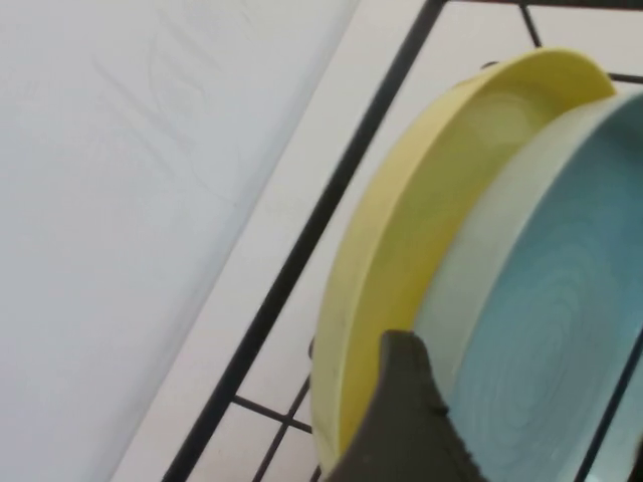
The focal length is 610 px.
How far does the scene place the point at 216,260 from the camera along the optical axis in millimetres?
498

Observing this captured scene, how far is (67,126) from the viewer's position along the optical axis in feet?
1.311

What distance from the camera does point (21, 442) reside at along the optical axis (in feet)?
1.363

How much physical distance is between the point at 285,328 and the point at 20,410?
18.5 cm

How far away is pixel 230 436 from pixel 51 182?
21.1 cm

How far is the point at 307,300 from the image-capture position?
1.449 feet

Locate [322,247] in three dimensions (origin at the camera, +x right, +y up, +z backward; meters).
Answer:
(0.005, 0.001, -0.454)

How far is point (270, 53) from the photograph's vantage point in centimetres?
50.2

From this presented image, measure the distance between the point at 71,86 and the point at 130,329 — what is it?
178mm

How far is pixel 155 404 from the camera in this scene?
0.487 m

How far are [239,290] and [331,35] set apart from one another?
9.46 inches

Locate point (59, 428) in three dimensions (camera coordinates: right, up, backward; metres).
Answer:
(-0.179, -0.126, -0.431)

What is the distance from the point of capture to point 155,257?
46.6 cm

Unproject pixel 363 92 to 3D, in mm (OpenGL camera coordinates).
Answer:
(39, 127, -494)

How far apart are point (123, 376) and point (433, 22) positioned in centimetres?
36.2

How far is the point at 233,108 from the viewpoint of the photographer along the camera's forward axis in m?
0.489

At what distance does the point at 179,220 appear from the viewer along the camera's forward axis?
47.7 cm

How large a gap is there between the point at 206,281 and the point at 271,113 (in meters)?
0.152
